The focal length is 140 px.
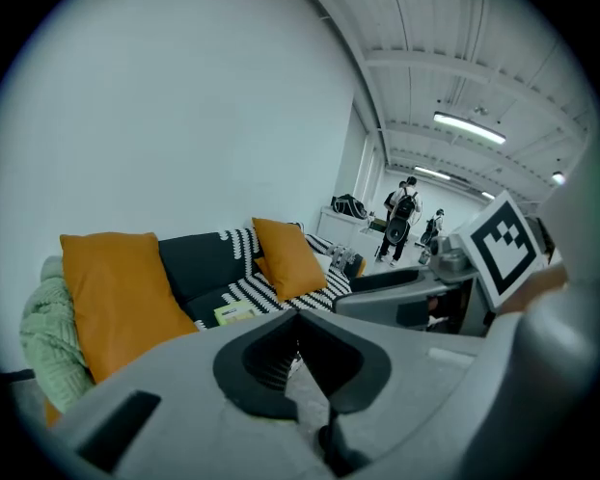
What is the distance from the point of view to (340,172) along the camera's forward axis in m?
2.14

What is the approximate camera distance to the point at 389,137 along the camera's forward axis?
3.12 m

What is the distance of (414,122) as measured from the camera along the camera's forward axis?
1.95 m

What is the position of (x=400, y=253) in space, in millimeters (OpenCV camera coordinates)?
(1932, 251, 2474)

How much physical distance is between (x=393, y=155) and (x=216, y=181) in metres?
5.33

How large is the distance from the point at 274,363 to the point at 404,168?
21.204 feet

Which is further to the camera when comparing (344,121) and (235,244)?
(344,121)

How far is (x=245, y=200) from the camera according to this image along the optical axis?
823mm

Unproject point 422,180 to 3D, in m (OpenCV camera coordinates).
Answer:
(4.428, -2.150, 4.175)

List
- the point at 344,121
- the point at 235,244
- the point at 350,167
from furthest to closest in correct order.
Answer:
the point at 350,167 → the point at 344,121 → the point at 235,244

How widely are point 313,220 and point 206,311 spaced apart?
4.187 feet

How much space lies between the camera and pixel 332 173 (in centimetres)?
157.6

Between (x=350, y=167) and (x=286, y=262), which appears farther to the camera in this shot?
(x=350, y=167)

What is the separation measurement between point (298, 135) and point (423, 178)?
5.65 metres

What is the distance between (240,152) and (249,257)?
1.993 feet

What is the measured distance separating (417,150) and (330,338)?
540.9 centimetres

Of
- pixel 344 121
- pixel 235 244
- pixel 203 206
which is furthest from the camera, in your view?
pixel 344 121

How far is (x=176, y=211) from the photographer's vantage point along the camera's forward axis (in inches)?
20.86

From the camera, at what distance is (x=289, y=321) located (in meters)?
0.09

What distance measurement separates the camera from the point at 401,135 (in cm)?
282.1

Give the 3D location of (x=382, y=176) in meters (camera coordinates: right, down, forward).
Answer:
(3.182, -2.438, 4.940)

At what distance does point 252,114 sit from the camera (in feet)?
2.08

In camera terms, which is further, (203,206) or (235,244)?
(235,244)
